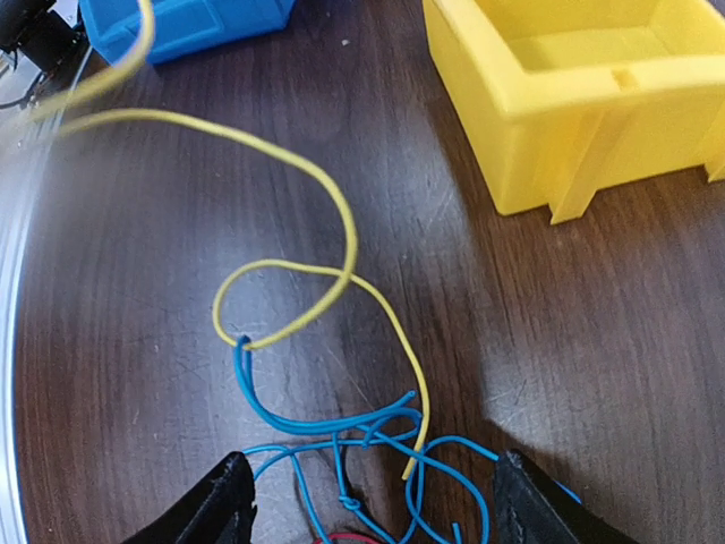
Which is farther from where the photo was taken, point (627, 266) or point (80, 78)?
point (80, 78)

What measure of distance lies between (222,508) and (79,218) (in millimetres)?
238

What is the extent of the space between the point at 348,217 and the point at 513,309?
0.078 m

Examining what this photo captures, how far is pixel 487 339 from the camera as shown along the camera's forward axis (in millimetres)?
135

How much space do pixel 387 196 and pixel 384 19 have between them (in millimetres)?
128

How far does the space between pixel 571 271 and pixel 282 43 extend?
8.43 inches

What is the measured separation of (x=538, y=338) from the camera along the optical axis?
0.429 ft

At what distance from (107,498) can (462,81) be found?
26.0 cm

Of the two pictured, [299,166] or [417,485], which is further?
[299,166]

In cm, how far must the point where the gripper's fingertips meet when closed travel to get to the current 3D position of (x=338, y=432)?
4.5

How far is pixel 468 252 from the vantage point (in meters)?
0.147

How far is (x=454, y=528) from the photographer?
0.378 feet

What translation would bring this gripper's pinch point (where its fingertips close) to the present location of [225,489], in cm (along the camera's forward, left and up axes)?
(-1.9, 3.4, 0.5)

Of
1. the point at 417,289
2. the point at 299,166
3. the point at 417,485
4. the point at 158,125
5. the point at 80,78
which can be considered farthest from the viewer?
the point at 80,78

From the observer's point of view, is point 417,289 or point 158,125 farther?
point 158,125

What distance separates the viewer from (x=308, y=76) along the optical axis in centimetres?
19.8

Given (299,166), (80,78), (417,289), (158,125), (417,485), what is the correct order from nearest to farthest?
(417,485) → (417,289) → (299,166) → (158,125) → (80,78)

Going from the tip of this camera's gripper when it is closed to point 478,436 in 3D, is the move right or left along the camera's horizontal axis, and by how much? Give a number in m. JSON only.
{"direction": "right", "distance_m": 0.038}

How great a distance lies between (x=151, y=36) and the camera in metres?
0.202

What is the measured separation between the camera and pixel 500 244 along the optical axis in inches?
5.71

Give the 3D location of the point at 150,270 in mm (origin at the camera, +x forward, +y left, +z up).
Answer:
(182, 116, 0)

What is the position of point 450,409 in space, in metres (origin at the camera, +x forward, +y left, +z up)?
(0.130, -0.030, -0.051)

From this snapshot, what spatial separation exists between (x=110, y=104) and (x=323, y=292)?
26.3cm

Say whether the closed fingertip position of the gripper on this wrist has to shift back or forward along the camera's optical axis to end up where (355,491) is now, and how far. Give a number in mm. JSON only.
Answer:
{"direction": "forward", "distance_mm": 36}

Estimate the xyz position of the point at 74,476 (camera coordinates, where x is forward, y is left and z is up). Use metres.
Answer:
(0.156, 0.172, -0.121)

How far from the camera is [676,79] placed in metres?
0.068

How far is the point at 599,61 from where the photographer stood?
0.515ft
